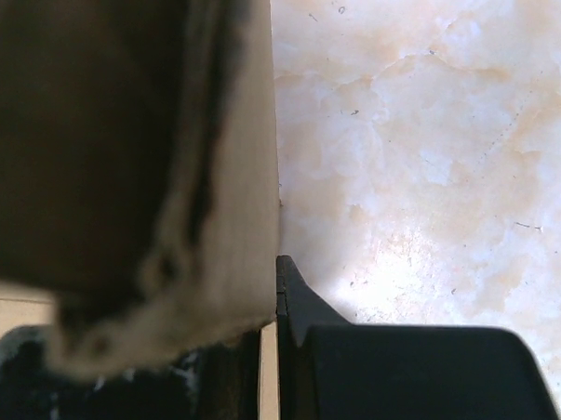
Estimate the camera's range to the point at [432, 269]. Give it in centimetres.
about 19.2 cm
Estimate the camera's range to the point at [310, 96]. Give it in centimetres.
about 19.0 cm
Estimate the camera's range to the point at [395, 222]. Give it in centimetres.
about 19.1 cm
